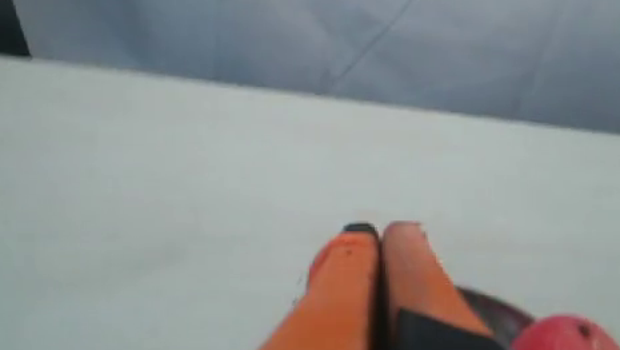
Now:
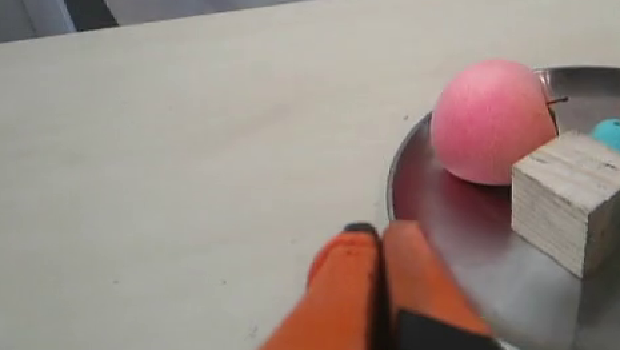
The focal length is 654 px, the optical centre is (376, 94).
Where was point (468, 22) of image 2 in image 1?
[386, 162]
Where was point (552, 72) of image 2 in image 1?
hidden
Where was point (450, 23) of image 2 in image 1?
[368, 158]
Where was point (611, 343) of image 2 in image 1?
out of view
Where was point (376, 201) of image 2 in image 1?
out of view
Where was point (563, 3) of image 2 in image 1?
[478, 165]
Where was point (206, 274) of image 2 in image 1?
out of view
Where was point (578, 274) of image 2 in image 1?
out of view
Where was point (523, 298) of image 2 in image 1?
out of view
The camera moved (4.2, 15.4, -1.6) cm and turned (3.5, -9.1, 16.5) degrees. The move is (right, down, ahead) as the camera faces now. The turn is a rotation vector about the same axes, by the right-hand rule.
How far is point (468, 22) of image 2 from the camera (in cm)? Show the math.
Match in image 1: (386, 162)
Lens distortion: small
With the camera's turn undone = (386, 162) rotated by (-3.5, 9.1, -16.5) degrees = (516, 183)
Shift in y = 183 - 22 = 161 px
Pixels from centre = 183 - 94 = 89 px
Depth = (focal length * move down - pixels from centre * move ahead) / shift = (654 * 15.4 - 89 * (-1.6)) / 161 = (10071.6 - (-142.4)) / 161 = 10214 / 161 = 63.4 cm
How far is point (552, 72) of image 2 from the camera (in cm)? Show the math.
Match in image 1: hidden, so can't triangulate
Depth by eye ≈ 51.0 cm
